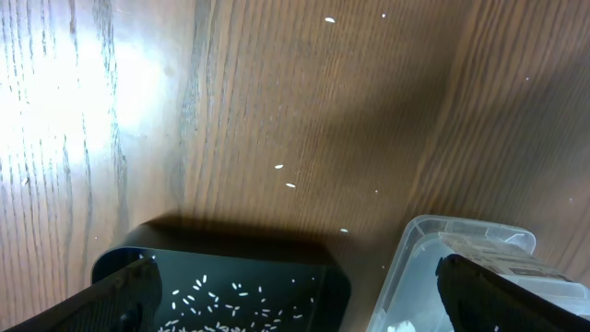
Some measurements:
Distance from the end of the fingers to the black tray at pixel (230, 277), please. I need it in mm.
That's about 189 millimeters.

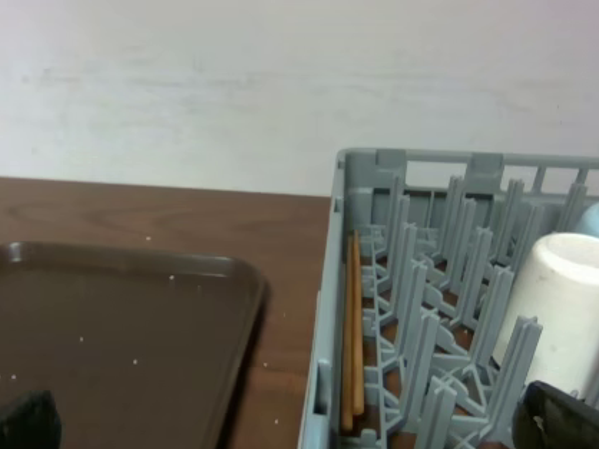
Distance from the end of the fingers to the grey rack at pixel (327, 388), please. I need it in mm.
That's about 113 millimeters.

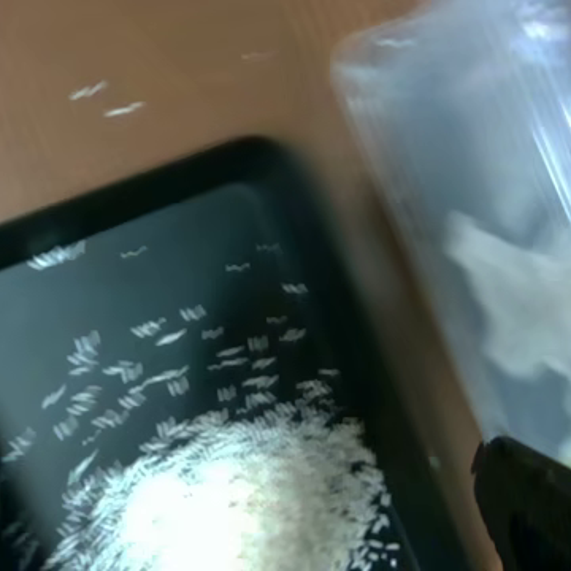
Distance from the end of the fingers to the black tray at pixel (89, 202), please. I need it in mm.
That's about 177 millimeters.

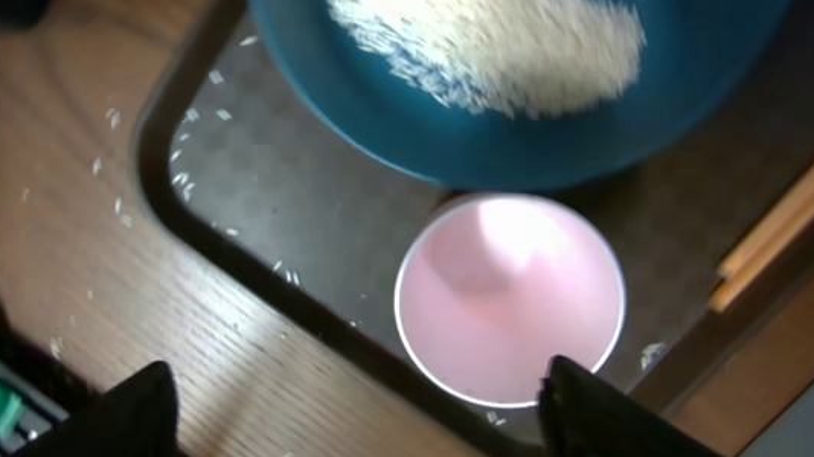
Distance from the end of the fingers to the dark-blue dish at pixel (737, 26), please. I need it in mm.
That's about 201 millimeters.

